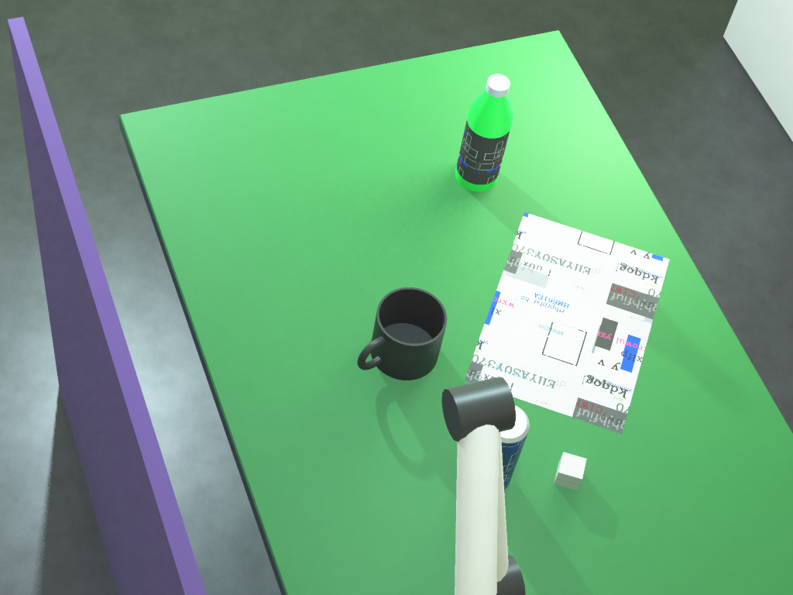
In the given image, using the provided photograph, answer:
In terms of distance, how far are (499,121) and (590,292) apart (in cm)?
26.1

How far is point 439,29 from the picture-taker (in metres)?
3.208

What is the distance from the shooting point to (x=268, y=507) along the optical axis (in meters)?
1.746

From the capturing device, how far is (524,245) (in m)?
2.017

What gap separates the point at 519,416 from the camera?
1.701m

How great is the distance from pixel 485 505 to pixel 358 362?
454 mm

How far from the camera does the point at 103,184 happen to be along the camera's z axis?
2859 millimetres

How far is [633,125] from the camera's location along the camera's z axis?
3108mm

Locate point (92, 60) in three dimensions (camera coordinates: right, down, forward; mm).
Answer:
(-628, -489, 3041)

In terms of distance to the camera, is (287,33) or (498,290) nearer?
(498,290)

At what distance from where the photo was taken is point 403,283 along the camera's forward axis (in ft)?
6.425

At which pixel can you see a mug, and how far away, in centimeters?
[406,326], 191.4 centimeters

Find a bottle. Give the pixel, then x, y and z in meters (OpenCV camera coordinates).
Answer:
(485, 136), at (0.120, -0.215, 1.970)

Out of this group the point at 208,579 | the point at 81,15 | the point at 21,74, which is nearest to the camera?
the point at 21,74

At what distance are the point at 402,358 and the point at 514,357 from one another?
0.546 feet

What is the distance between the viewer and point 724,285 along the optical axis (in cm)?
288.9

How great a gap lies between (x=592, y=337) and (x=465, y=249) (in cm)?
21.1

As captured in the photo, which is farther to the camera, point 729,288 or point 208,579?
point 729,288

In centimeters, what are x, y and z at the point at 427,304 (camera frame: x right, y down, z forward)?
(4.0, 0.9, 187.0)
